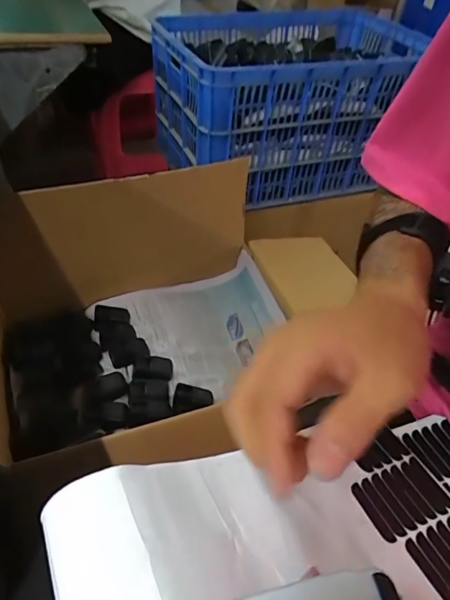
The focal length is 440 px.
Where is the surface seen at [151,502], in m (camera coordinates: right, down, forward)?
(-0.037, 0.100, 0.213)

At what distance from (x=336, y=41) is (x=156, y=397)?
3.127ft

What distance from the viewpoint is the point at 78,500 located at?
0.204m

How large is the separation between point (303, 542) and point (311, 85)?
82.3 cm

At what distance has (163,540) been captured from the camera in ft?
0.659

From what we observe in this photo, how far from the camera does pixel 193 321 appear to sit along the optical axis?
0.878 metres

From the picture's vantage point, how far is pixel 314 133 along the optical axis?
927 mm

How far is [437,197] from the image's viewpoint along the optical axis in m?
0.347

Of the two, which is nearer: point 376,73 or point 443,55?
point 443,55

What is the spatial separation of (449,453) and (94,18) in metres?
1.523

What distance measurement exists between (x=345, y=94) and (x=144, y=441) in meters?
0.757

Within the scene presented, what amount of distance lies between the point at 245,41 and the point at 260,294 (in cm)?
59.2

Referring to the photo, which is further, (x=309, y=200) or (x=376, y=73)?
(x=309, y=200)

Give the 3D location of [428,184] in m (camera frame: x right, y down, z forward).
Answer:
(0.156, -0.088, 0.346)

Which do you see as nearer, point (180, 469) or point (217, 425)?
point (180, 469)

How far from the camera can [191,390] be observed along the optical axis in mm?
725

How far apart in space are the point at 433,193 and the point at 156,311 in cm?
61.3

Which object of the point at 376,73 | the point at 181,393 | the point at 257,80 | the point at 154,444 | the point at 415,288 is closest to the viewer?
the point at 415,288

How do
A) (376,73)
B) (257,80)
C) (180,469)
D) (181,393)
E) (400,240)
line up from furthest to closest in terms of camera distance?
(376,73)
(257,80)
(181,393)
(400,240)
(180,469)

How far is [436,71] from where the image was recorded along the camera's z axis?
1.055ft

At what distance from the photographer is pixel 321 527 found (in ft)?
0.831

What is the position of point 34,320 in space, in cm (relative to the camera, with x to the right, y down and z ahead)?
(-34.3, 3.7, 77.9)

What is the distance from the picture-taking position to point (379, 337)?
0.225 metres
